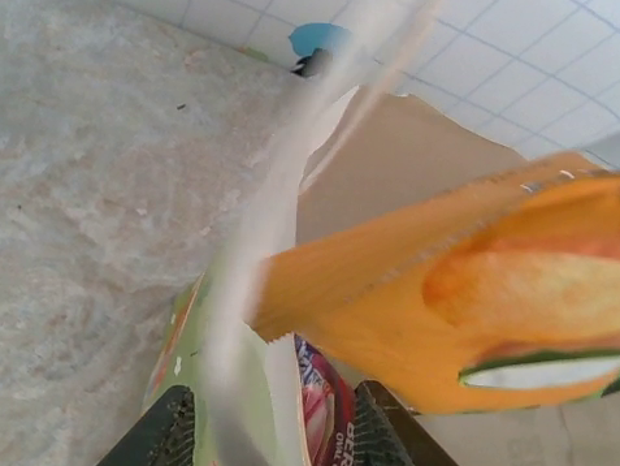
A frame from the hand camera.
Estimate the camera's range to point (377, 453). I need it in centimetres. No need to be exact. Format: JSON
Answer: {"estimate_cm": 8}
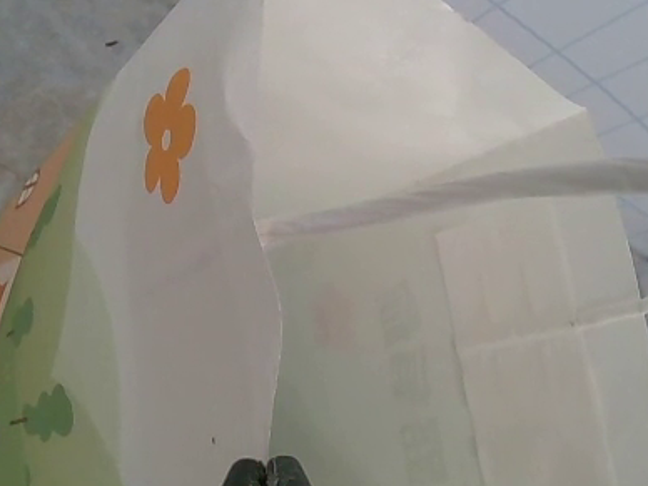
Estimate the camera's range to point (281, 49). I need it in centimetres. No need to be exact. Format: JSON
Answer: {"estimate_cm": 15}
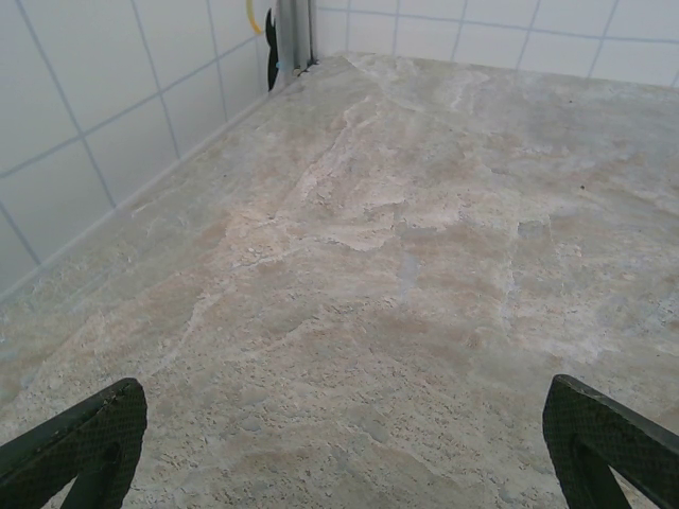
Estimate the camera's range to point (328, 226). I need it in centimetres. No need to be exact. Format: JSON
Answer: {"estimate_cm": 25}
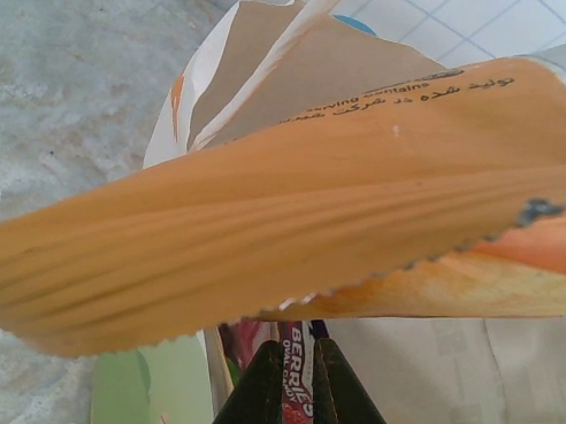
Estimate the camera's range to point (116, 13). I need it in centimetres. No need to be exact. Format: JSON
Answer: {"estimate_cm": 41}
